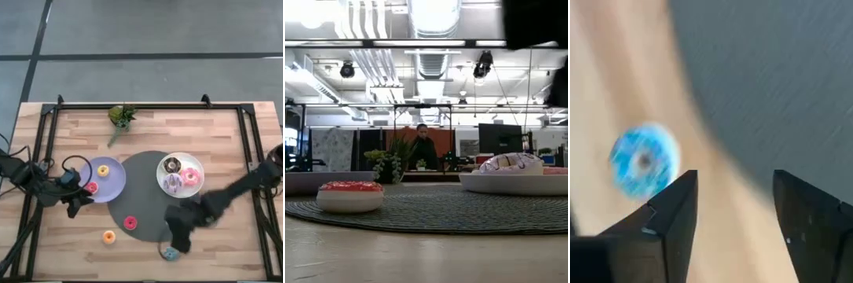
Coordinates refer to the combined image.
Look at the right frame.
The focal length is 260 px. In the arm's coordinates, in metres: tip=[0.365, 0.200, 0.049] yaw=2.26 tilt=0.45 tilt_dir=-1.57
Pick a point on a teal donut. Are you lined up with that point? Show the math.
Teal donut: at (643, 160)
Where the gripper would land: (764, 164)
Offset right in the image ≈ -0.085 m
Offset up in the image ≈ 0.000 m
Image right, in the arm's axes = (cos(yaw), sin(yaw)) = (cos(2.26), sin(2.26)) = (-0.636, 0.772)
Image up, in the arm's axes = (-sin(yaw), cos(yaw)) = (-0.772, -0.636)
Move = offset right · image right + offset up · image up = -0.085 · (-0.636, 0.772) + 0.000 · (-0.772, -0.636) = (0.054, -0.066) m
Goal = tip + move = (0.365, 0.200) + (0.054, -0.066) = (0.419, 0.134) m
Distance to move = √(0.054² + (-0.066)²) = 0.085 m
Lined up (within 0.02 m)? 0.085 ≥ 0.02, so no
